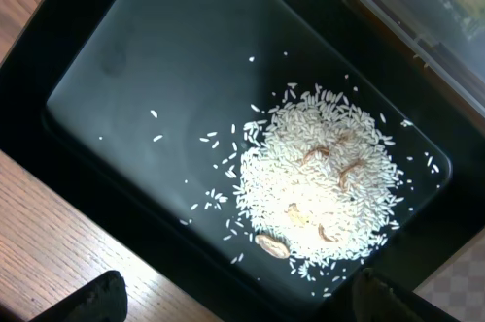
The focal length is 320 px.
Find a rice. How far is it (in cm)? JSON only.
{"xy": [318, 177], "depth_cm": 21.3}
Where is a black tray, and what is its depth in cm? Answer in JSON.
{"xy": [162, 62], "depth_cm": 20.7}
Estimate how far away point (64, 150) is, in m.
0.219
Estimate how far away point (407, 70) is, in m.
0.192
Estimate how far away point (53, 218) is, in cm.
23.7
